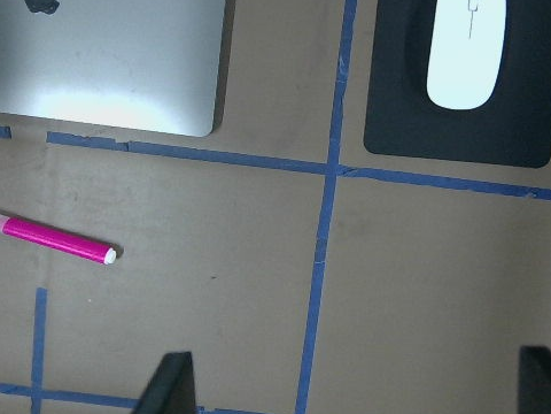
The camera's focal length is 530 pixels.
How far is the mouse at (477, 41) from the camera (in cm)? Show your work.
Real size ≈ 5.9 cm
Edge pixels: (431, 36), (503, 45)
Size in the image = √((503 - 431)² + (45 - 36)²) = 73 px
Depth = focal length × real size / size in the image = 530 × 5.9 / 73 = 42.8 cm
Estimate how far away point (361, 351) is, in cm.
49.1
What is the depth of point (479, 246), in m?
0.48
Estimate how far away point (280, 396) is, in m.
0.50
